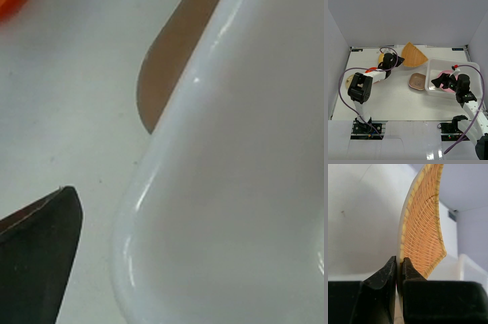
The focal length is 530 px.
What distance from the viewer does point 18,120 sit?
0.52 m

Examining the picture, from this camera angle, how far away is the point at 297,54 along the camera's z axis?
0.770ft

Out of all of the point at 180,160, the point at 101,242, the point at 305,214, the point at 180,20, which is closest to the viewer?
the point at 180,160

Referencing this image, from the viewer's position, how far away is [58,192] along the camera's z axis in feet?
0.47

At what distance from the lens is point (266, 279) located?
0.888ft

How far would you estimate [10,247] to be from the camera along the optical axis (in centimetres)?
10.8

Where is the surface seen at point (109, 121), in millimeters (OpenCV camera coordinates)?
(-41, -33, 434)

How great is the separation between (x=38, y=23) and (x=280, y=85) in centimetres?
36.0

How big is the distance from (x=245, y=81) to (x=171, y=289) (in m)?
0.09

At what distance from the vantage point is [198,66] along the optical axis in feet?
0.71

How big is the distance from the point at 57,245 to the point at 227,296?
124 millimetres

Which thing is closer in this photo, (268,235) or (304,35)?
(304,35)

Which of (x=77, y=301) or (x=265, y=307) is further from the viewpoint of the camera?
(x=77, y=301)

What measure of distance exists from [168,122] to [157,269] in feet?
0.20

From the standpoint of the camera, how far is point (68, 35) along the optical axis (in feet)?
1.64

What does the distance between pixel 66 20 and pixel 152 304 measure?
36.2 cm

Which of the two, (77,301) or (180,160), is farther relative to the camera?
(77,301)

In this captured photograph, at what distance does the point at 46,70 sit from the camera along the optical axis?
1.665ft

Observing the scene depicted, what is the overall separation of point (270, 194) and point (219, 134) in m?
0.05

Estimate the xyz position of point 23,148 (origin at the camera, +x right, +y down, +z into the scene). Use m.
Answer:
(-0.125, -0.013, 0.502)

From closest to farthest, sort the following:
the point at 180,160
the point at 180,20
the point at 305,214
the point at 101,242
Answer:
the point at 180,160 < the point at 305,214 < the point at 180,20 < the point at 101,242

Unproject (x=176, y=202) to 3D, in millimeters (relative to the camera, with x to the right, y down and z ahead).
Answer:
(7, 17, 228)

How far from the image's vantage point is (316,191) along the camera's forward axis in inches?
11.24
